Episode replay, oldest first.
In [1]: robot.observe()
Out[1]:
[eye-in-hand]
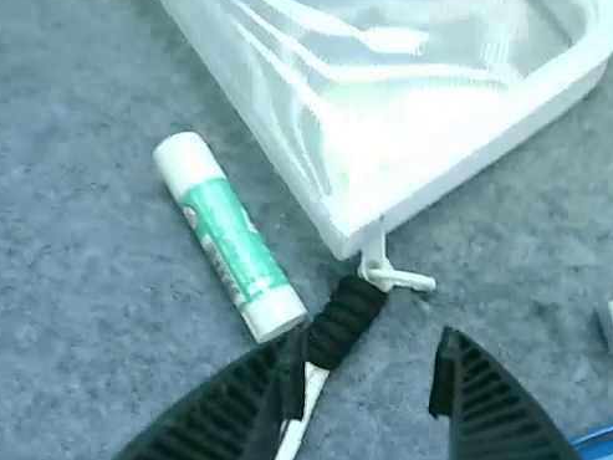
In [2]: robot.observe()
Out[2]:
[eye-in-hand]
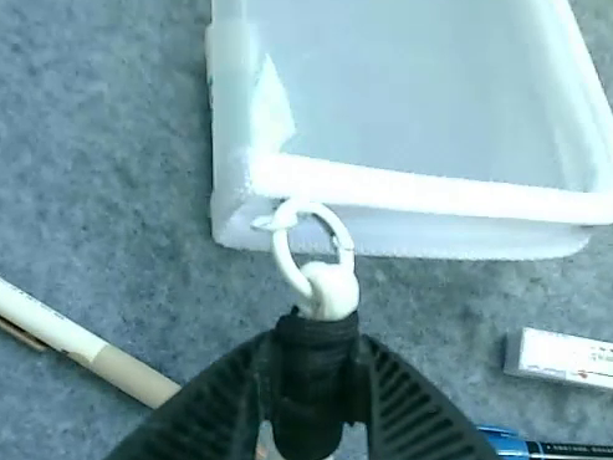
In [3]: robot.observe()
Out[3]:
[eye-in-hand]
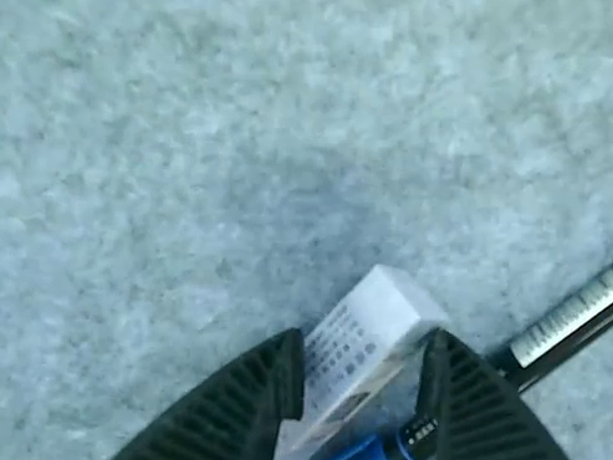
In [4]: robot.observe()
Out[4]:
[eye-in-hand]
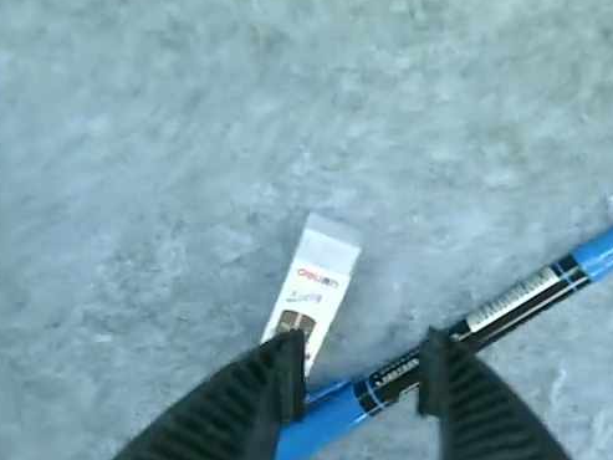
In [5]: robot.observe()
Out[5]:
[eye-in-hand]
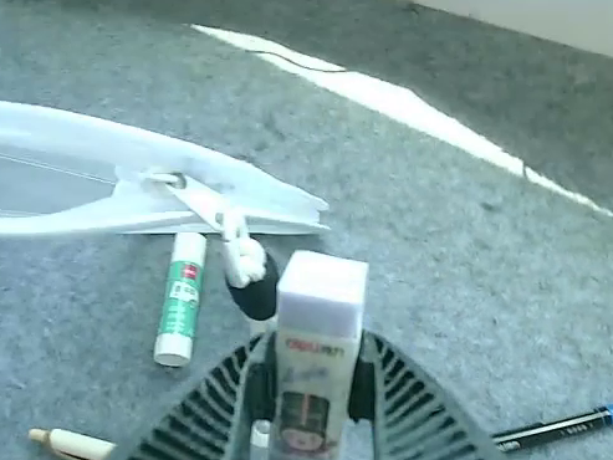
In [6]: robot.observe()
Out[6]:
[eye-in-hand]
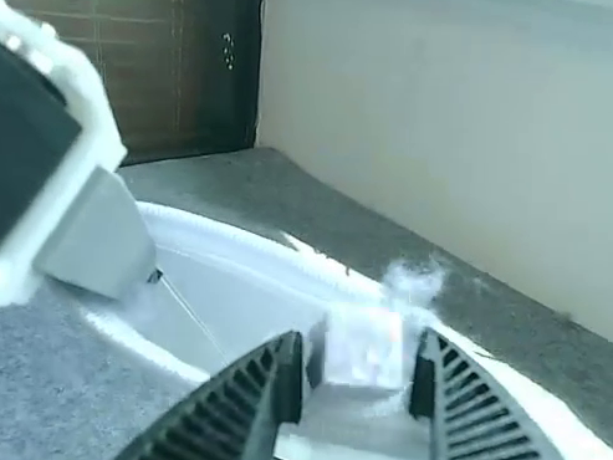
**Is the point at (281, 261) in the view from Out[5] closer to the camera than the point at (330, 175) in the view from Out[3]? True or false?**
False

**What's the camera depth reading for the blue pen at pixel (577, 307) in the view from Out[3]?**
Roughly 11.8 cm

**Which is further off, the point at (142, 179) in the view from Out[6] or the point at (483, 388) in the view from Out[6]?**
The point at (142, 179) in the view from Out[6]

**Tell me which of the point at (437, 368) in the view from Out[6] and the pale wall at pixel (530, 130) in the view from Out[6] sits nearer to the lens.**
The point at (437, 368) in the view from Out[6]

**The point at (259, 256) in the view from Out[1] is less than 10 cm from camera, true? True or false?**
False

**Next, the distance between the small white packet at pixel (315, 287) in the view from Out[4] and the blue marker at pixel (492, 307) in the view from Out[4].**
Roughly 5.1 cm

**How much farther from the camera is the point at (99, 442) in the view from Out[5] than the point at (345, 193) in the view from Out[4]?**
14.2 cm

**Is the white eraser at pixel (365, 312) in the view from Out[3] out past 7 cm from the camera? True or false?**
True

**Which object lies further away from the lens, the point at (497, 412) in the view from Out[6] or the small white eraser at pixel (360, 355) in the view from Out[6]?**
The small white eraser at pixel (360, 355) in the view from Out[6]

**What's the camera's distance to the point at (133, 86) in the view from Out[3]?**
Roughly 11.1 cm

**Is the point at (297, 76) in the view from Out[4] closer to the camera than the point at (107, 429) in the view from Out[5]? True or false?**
True

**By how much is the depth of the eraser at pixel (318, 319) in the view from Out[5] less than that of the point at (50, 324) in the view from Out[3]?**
2.1 cm

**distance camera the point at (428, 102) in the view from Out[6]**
Roughly 53.4 cm

